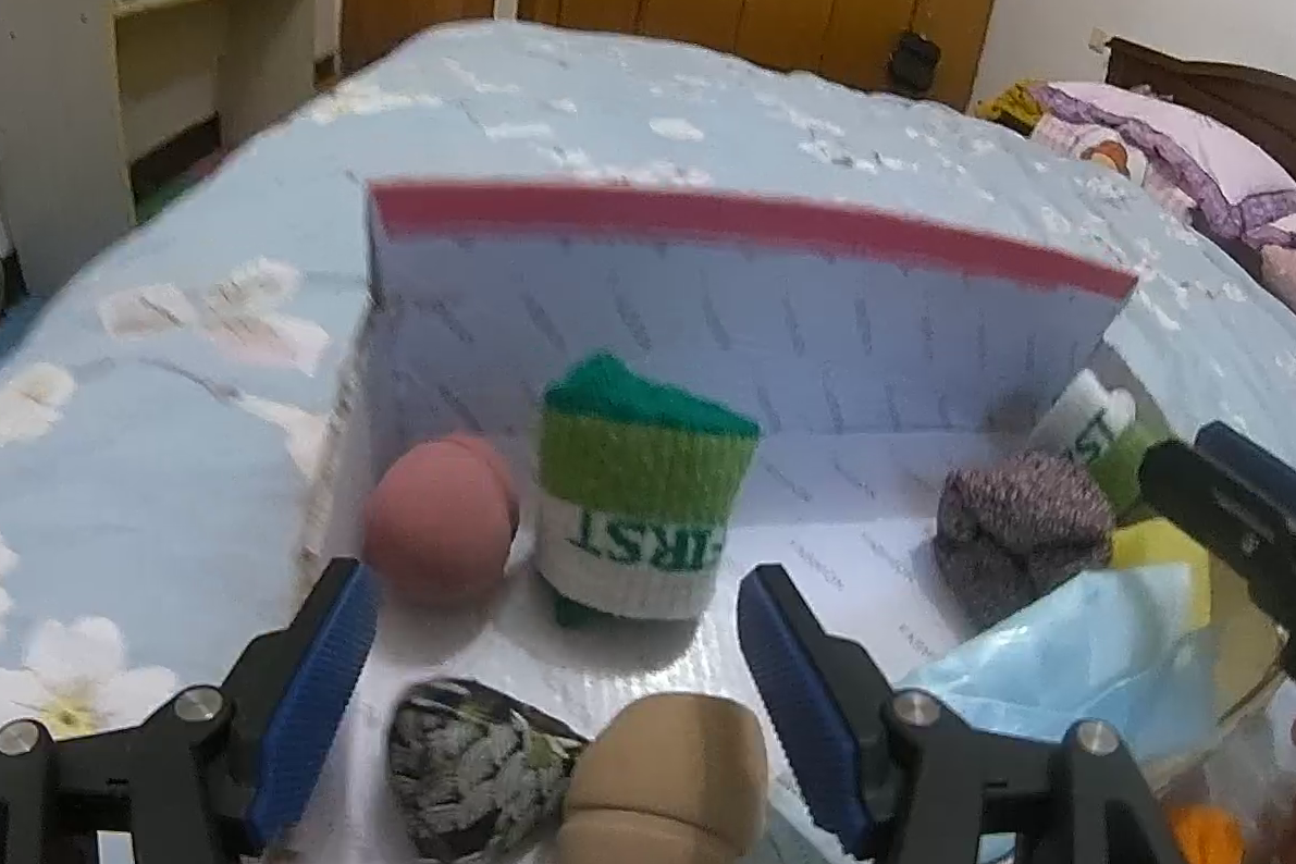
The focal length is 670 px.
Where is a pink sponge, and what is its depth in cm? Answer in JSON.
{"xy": [437, 521], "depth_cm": 15.3}
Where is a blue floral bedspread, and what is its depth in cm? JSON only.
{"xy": [93, 541], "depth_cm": 16.0}
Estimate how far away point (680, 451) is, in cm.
14.5
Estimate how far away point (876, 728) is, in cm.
6.9
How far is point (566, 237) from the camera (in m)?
0.177
